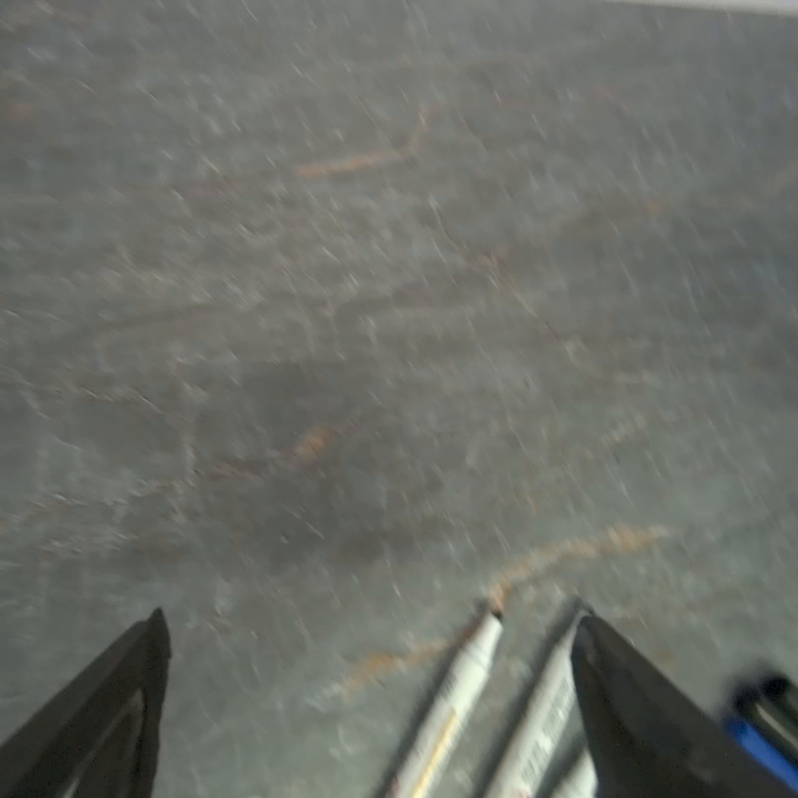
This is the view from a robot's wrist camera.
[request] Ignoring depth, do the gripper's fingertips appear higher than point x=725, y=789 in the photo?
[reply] Yes.
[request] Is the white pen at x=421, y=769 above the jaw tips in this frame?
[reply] No.
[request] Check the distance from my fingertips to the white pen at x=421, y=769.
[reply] Looks like 137 millimetres.
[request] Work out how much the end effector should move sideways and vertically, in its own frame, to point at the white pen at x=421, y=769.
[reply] The gripper should go 28 millimetres right and 128 millimetres down.
